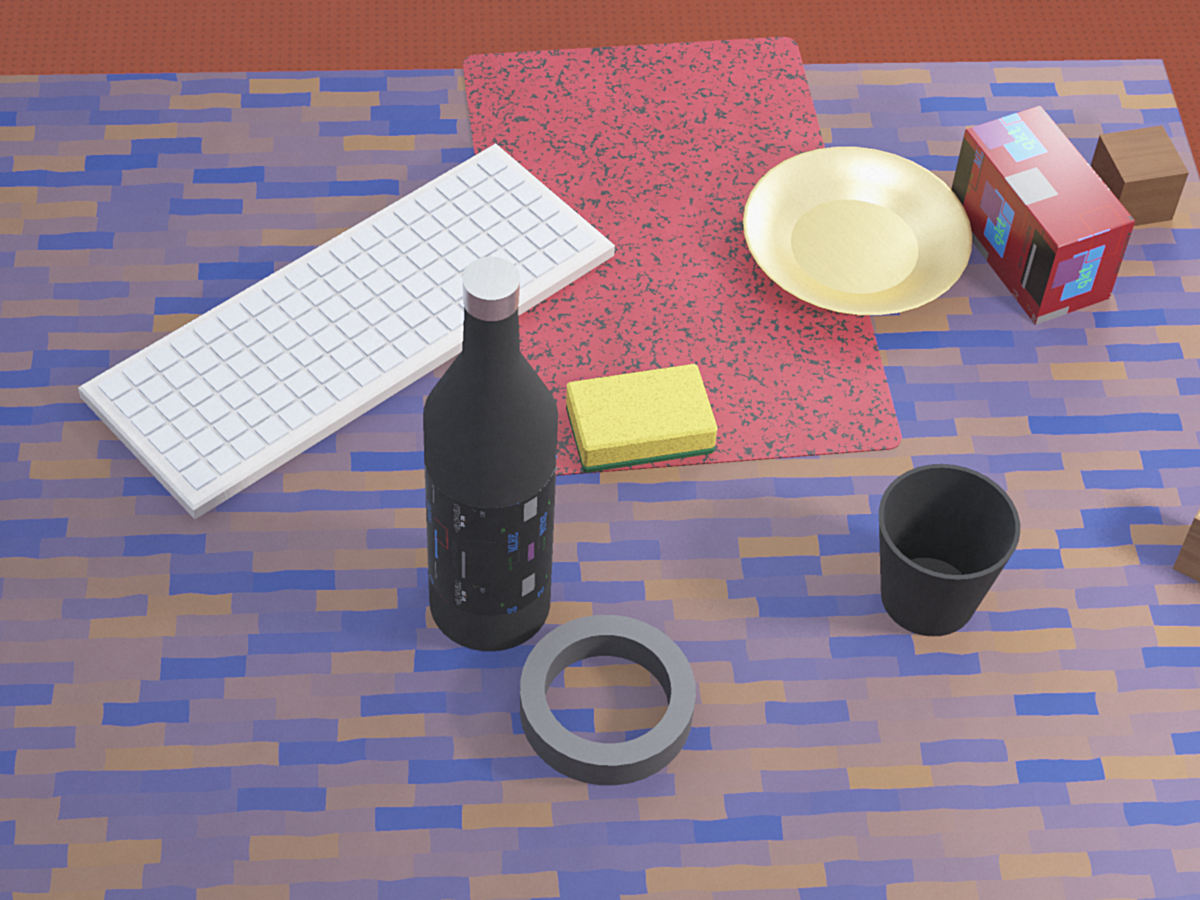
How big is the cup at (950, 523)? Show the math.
True size ≈ 10.5 cm
Edges: (950, 464), (950, 633)
Size in pixels = 633 − 464 = 169 px
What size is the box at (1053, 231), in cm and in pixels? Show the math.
True size ≈ 15.1 cm
Edges: (974, 127), (1105, 299)
Size in pixels = √((1105 − 974)² + (299 − 127)²) = 216 px
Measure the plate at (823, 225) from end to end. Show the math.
True size ≈ 16.1 cm
Edges: (744, 215), (971, 246)
Size in pixels = √((971 − 744)² + (246 − 215)²) = 229 px
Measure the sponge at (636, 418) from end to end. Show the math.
True size ≈ 9.3 cm
Edges: (571, 428), (710, 407)
Size in pixels = √((710 − 571)² + (428 − 407)²) = 141 px
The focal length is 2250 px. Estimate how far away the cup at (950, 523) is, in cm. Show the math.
Depth = focal length × true size ÷ size in pixels = 2250 × 10.5 ÷ 169 = 139.8 cm
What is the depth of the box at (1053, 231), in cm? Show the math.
Depth = focal length × true size ÷ size in pixels = 2250 × 15.1 ÷ 216 = 157.3 cm
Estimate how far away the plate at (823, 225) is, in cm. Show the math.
Depth = focal length × true size ÷ size in pixels = 2250 × 16.1 ÷ 229 = 158.2 cm
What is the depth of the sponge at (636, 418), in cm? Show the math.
Depth = focal length × true size ÷ size in pixels = 2250 × 9.3 ÷ 141 = 148.4 cm
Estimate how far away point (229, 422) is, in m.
1.460
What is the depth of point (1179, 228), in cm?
162.7
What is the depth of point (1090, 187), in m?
1.536
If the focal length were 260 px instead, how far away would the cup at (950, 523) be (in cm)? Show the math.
Depth = focal length × true size ÷ size in pixels = 260 × 10.5 ÷ 169 = 16.2 cm
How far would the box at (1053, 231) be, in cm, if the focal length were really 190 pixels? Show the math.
Depth = focal length × true size ÷ size in pixels = 190 × 15.1 ÷ 216 = 13.3 cm
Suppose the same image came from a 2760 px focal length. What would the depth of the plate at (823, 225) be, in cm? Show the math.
Depth = focal length × true size ÷ size in pixels = 2760 × 16.1 ÷ 229 = 194.0 cm
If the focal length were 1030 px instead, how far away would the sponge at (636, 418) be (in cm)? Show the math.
Depth = focal length × true size ÷ size in pixels = 1030 × 9.3 ÷ 141 = 67.9 cm
